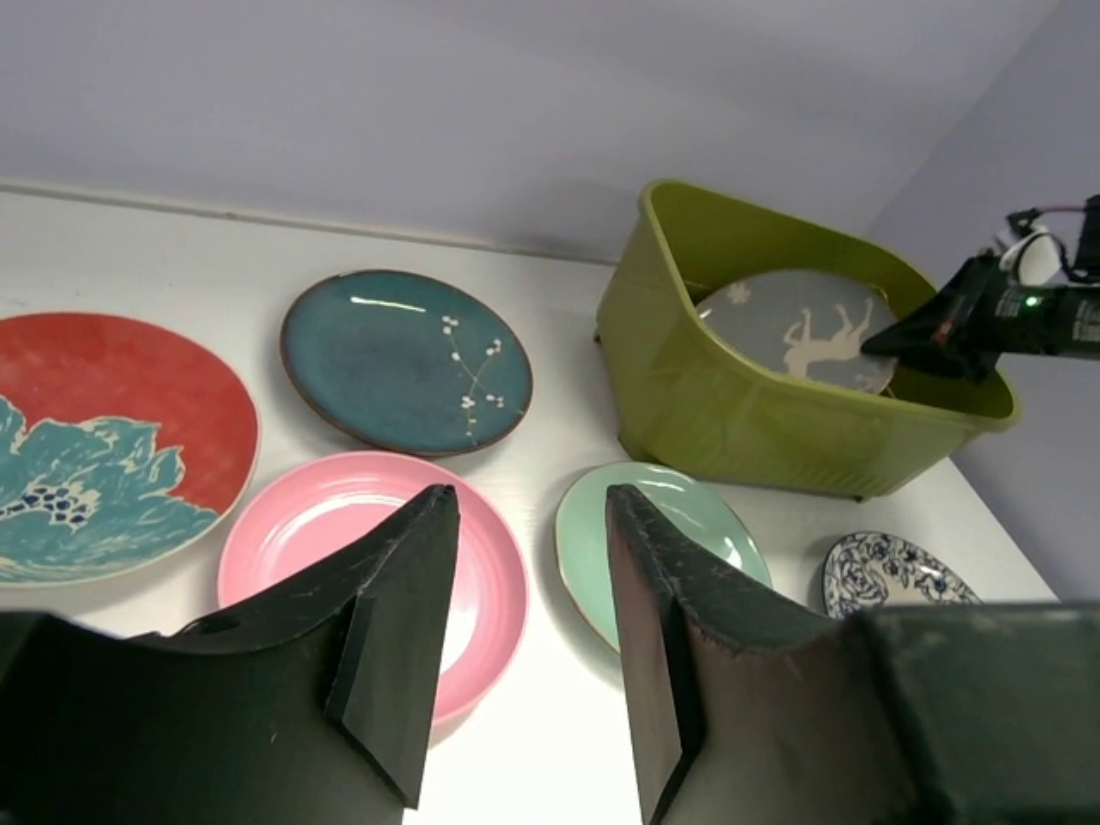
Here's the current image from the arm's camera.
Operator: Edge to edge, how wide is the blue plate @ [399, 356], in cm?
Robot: approximately 21.0 cm
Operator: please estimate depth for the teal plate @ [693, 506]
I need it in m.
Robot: approximately 0.601 m
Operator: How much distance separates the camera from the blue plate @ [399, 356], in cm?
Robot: approximately 58.6 cm
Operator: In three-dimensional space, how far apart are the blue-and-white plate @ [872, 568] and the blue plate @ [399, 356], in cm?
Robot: approximately 48.4 cm
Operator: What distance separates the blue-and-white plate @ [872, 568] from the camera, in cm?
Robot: approximately 63.9 cm
